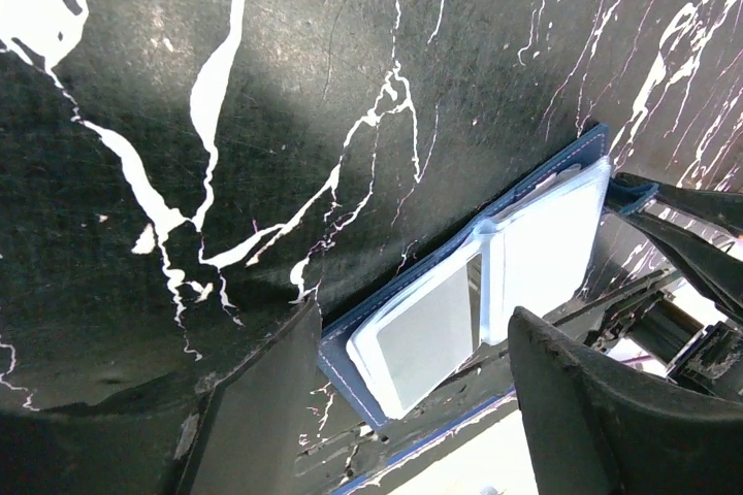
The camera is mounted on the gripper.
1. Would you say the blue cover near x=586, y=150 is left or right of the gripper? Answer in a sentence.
The lateral correction needed for the blue cover near x=586, y=150 is to the right.
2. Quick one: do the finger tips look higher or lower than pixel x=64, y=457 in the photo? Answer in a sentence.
In the photo, the finger tips appear higher than pixel x=64, y=457.
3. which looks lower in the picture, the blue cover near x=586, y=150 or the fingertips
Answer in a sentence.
In the picture, the fingertips appear lower than the blue cover near x=586, y=150.
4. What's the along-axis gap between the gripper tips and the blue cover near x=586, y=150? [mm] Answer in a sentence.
The approach-axis offset between the TCP and the blue cover near x=586, y=150 is 80 mm.
